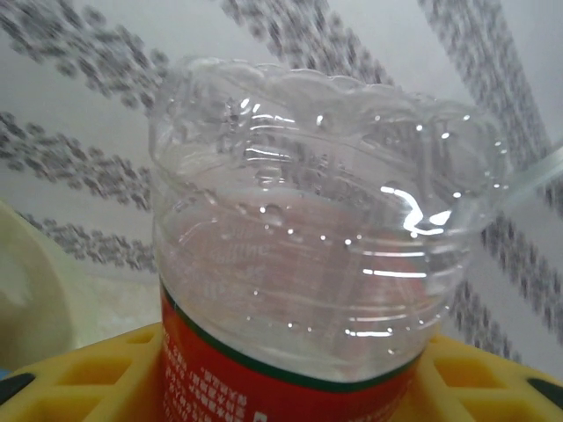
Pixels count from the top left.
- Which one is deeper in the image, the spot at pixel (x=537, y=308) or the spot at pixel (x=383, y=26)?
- The spot at pixel (x=537, y=308).
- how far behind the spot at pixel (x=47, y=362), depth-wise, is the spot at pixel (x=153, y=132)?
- 31.9 centimeters.
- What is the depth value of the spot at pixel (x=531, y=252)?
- 64.4 centimeters.
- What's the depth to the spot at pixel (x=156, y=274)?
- 59.9 centimeters.
